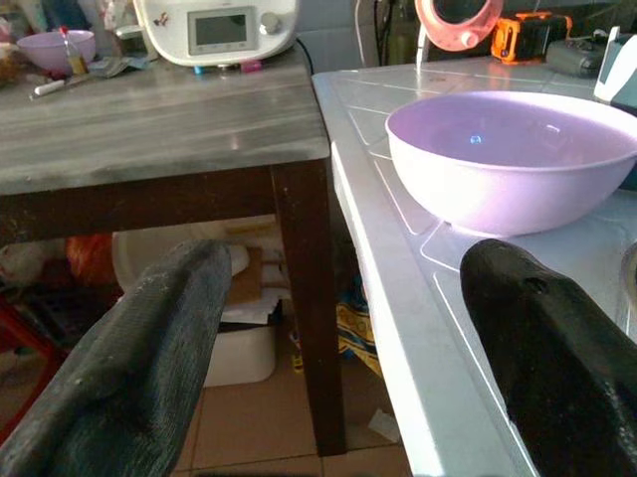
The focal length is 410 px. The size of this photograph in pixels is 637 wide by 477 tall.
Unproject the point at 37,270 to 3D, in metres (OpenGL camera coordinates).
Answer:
(-0.713, -0.083, -1.015)

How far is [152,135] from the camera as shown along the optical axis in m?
0.462

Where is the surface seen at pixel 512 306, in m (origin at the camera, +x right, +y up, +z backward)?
(0.036, -0.013, -0.076)

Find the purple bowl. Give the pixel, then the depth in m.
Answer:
(513, 159), 0.277 m

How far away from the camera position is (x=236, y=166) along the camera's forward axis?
409 mm

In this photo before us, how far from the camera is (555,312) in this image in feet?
0.217

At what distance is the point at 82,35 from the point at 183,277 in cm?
96.2

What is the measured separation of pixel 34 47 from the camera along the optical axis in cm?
75.4

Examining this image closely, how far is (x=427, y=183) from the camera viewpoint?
8.71 inches

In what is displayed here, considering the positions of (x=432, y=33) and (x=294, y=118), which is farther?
(x=432, y=33)

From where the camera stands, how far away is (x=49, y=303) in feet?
3.446

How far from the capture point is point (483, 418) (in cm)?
14.8

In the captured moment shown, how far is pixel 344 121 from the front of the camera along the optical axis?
1.498 ft

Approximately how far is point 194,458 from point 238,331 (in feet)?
0.924

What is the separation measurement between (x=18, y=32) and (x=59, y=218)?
69.4cm

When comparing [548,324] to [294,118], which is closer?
[548,324]

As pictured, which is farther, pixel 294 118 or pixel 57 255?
pixel 57 255

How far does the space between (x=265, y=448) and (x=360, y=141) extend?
2.381ft
